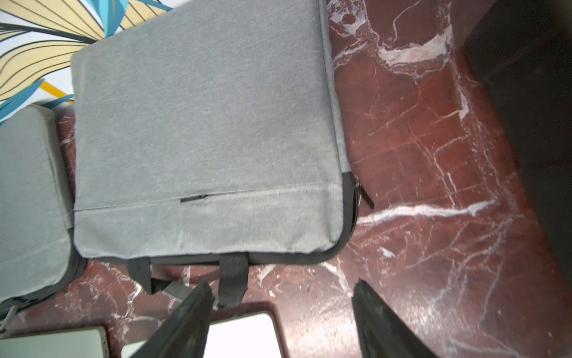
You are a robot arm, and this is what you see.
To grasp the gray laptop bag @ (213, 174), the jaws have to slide left.
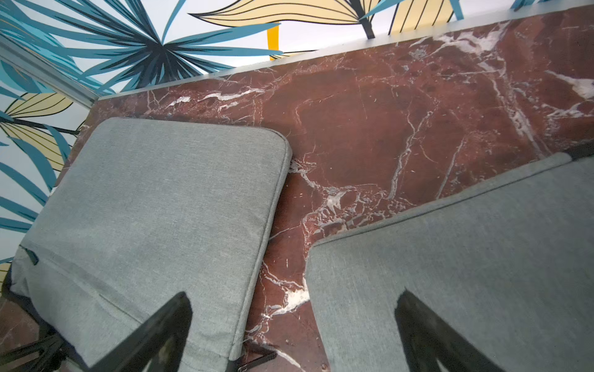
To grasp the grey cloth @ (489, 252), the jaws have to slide right.
